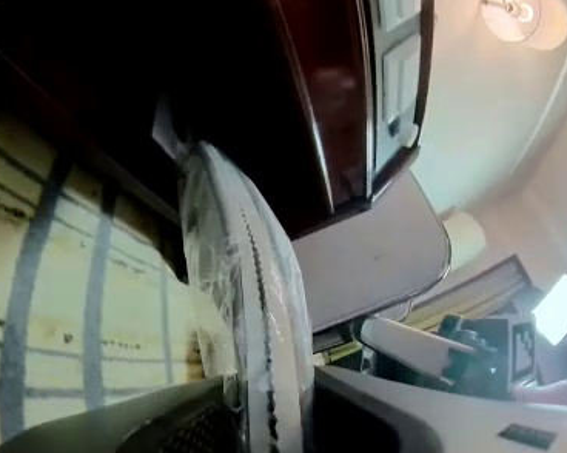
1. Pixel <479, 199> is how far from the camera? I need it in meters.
1.842 meters
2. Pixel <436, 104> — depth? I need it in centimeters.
87.6 centimeters
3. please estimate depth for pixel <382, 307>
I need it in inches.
23.2 inches
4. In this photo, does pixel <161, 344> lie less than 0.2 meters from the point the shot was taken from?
no
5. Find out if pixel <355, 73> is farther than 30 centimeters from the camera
no
